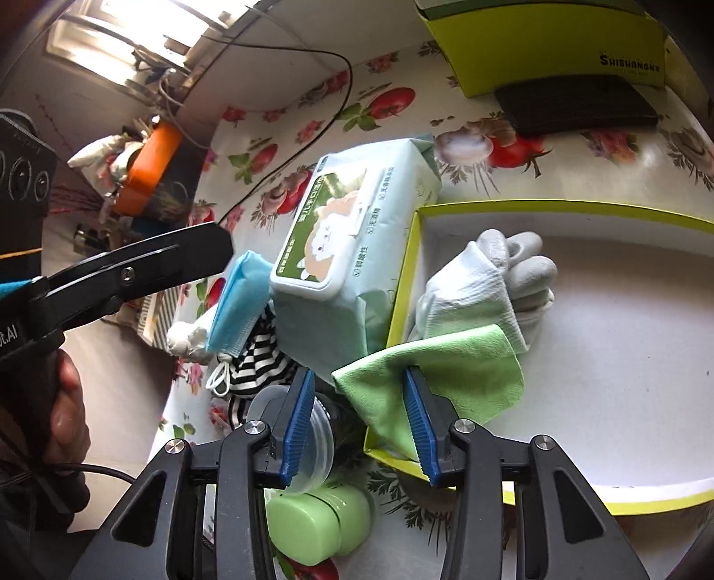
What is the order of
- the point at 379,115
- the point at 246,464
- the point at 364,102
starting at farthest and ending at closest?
the point at 364,102, the point at 379,115, the point at 246,464

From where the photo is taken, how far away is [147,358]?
91.9 cm

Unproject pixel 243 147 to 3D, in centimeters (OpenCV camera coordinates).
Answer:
(-22.3, -30.7, 44.4)

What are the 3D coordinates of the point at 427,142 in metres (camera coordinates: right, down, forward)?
(0.051, -0.116, 0.170)

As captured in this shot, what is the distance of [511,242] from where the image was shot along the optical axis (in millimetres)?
125

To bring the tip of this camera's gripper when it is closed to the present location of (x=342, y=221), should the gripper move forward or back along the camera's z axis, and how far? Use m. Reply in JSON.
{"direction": "forward", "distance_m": 0.023}

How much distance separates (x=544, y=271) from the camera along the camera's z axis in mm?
105

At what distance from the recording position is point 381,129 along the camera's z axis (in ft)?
0.859

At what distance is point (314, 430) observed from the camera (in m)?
0.132

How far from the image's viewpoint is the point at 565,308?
0.407 ft

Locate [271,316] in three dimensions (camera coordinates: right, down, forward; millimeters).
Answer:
(-68, 11, 211)

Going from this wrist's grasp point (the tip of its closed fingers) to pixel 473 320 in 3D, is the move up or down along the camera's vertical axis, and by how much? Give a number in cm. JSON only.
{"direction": "up", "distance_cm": 2.9}

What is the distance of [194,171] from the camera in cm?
54.4

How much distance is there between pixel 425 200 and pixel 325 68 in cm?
38.9

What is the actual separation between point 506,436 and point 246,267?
200mm

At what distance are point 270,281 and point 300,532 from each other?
161 mm

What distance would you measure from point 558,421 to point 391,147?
0.193 m

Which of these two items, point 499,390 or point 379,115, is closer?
point 499,390

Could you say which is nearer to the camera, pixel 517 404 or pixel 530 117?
pixel 517 404

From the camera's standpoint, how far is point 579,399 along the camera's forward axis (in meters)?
0.106

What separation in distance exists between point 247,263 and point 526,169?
218 millimetres

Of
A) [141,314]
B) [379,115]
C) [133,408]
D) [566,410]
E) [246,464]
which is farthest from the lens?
[133,408]

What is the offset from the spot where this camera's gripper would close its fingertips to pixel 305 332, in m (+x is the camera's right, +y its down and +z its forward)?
(-0.035, -0.017, 0.049)

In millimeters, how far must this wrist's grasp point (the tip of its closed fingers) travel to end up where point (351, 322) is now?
30

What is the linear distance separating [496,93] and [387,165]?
16.7 centimetres

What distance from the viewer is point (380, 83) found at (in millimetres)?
296

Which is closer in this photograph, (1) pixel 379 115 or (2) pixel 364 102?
(1) pixel 379 115
